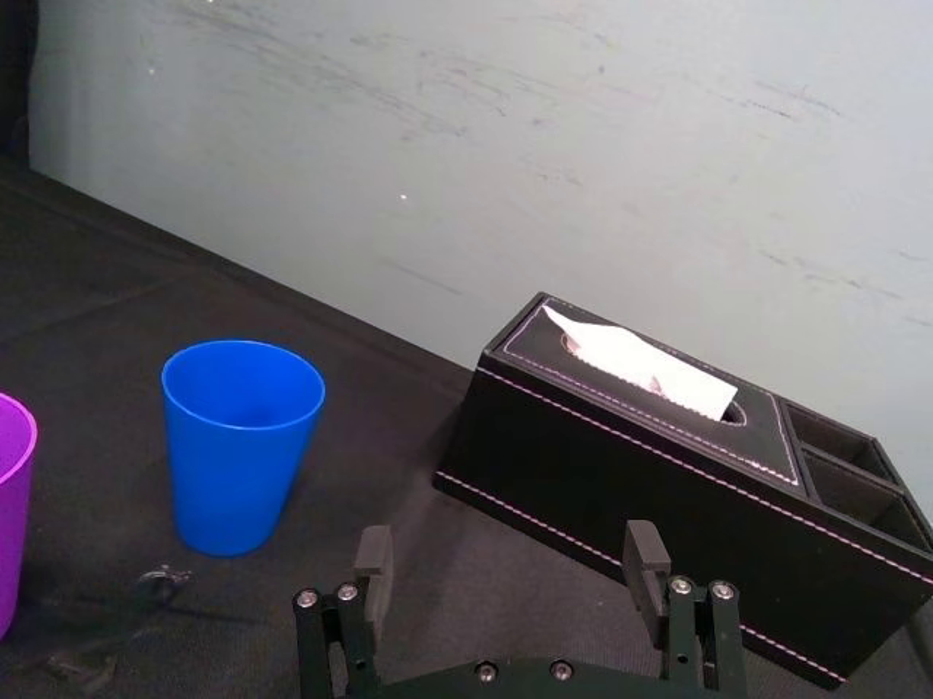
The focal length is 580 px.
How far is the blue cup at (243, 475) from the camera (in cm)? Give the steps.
Real size ~ 9.5 cm
Edges: (243, 341), (243, 552)
Size in the image = 552 - 341 = 211 px
Distance = focal length * real size / size in the image = 580 * 9.5 / 211 = 26.1 cm
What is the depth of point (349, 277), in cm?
78.1
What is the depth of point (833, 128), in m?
0.54
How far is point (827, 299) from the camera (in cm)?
59.6
